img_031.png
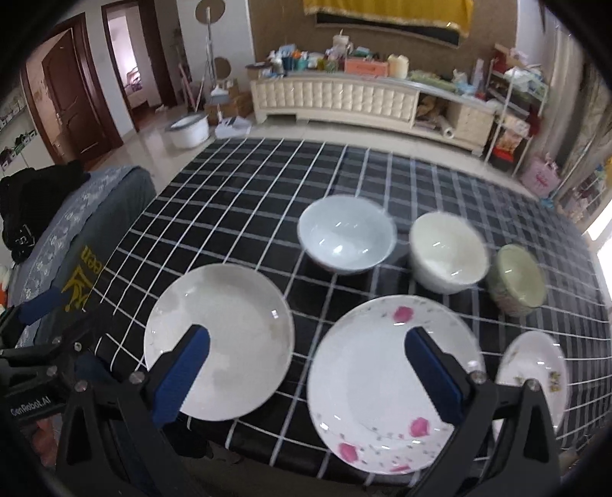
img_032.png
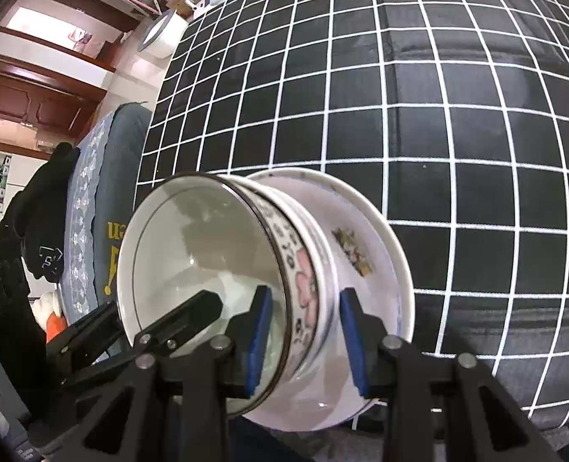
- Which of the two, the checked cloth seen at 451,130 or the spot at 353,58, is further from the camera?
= spot at 353,58
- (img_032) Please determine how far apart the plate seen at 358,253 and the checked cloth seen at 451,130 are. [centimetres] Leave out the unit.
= 11.7
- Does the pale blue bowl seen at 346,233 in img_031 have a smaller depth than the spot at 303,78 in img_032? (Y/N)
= N
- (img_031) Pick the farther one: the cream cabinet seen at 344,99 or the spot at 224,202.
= cream cabinet seen at 344,99
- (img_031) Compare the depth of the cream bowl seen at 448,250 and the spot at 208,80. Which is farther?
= spot at 208,80
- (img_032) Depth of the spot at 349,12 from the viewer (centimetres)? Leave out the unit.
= 19.5
